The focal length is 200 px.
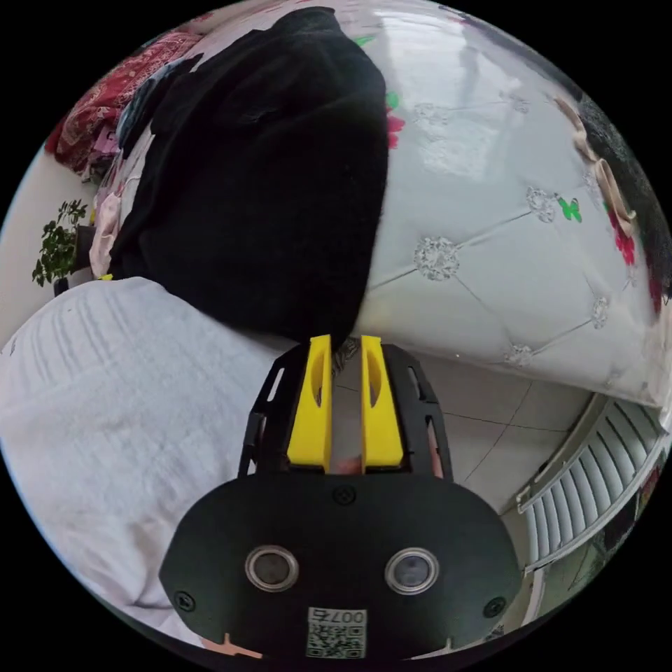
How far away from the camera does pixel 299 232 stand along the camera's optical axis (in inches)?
6.05

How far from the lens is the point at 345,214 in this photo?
5.53 inches

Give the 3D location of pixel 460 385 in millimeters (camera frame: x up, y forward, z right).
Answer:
(-243, 995, 718)

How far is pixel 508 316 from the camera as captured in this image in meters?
0.129

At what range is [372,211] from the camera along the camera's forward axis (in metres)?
0.137

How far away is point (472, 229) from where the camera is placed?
0.386ft

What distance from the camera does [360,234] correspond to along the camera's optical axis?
14.4 centimetres

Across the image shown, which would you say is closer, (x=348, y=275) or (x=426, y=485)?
(x=426, y=485)

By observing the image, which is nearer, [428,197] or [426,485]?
[426,485]

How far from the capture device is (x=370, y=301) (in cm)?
16.6

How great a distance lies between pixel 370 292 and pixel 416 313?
0.043m

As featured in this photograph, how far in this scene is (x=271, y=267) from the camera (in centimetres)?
17.0

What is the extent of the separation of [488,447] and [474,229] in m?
1.340

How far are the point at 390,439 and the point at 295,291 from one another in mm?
147

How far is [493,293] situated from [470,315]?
28mm

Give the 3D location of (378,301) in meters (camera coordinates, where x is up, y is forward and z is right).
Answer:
(0.036, 0.163, 0.035)

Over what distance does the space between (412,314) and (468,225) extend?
89 millimetres

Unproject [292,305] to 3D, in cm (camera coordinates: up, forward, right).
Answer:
(3.6, 17.8, -4.3)

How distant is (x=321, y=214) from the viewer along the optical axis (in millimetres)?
144

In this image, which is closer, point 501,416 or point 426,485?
point 426,485

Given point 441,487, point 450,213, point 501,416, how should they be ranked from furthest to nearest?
point 501,416
point 450,213
point 441,487

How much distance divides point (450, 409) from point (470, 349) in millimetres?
1082

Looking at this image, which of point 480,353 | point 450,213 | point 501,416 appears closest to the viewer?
point 450,213
